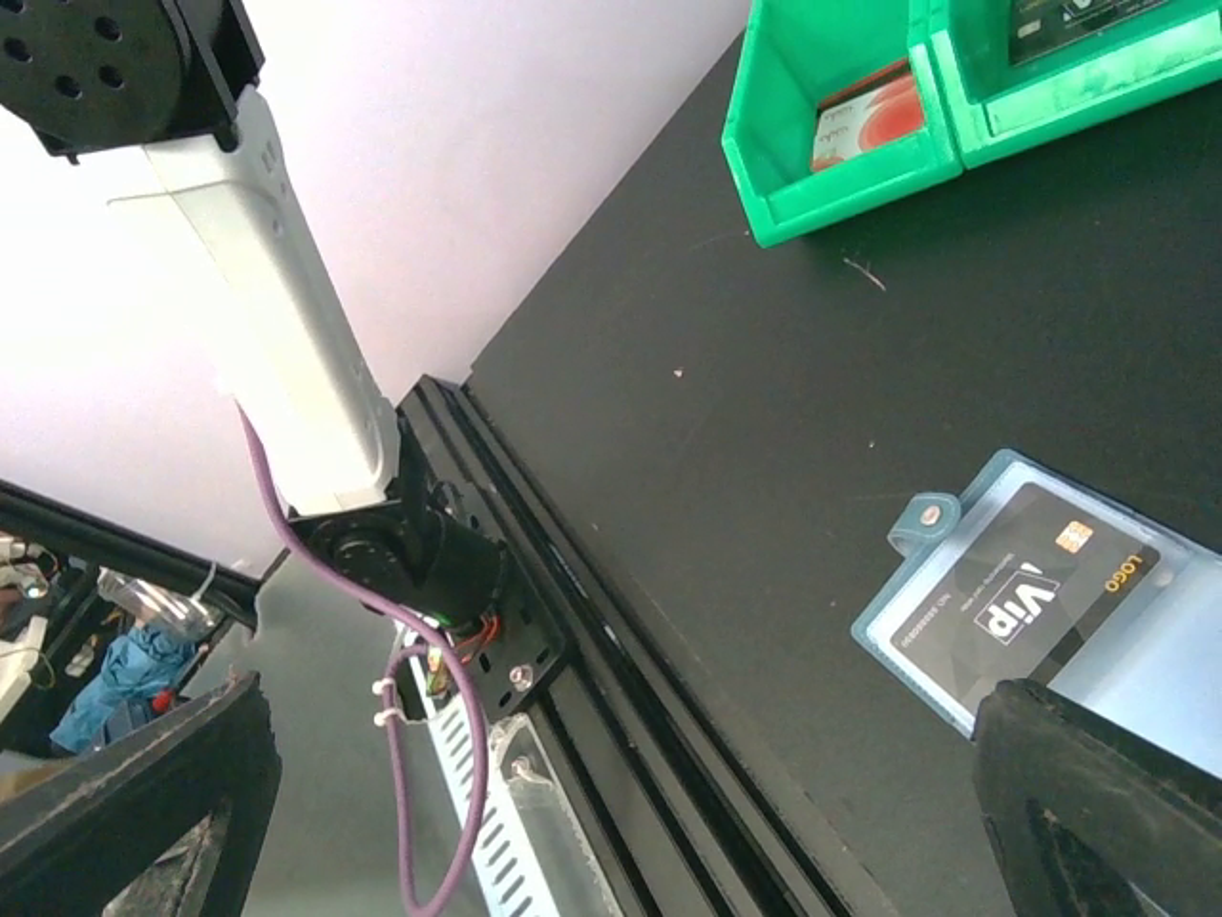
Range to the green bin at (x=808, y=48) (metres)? Around 0.503m
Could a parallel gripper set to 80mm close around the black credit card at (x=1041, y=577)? Yes
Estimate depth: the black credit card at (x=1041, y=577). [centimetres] Around 27.5cm
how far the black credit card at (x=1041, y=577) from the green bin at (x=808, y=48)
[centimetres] Around 39.6cm
